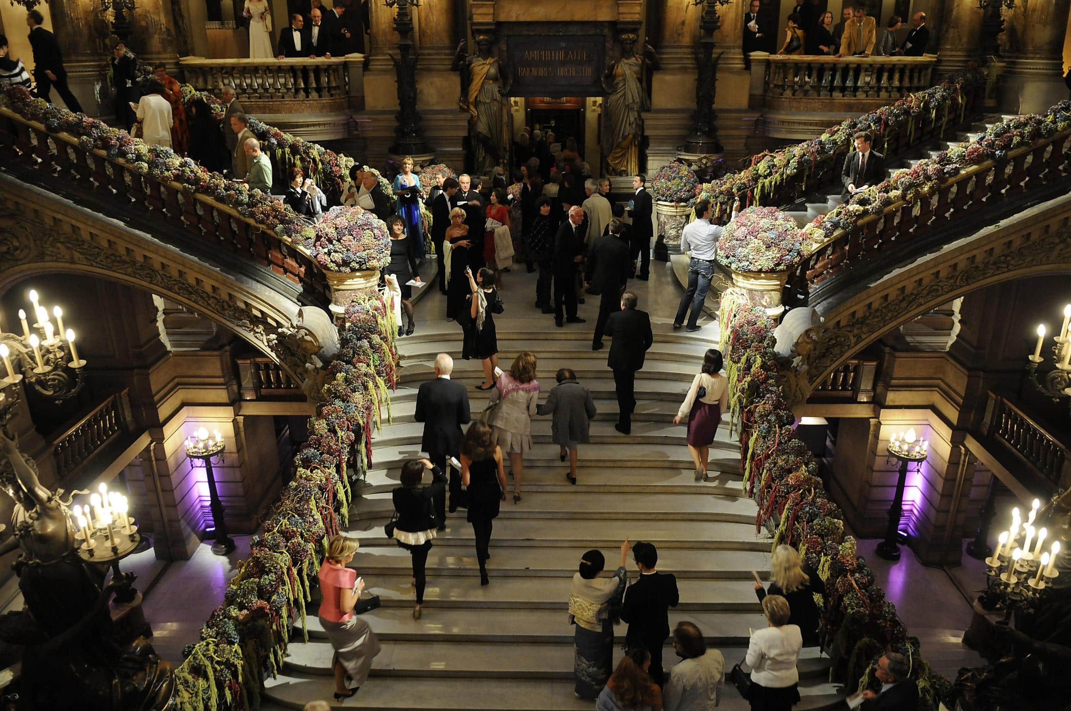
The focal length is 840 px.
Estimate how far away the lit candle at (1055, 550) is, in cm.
696.9
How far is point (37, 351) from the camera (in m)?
6.867
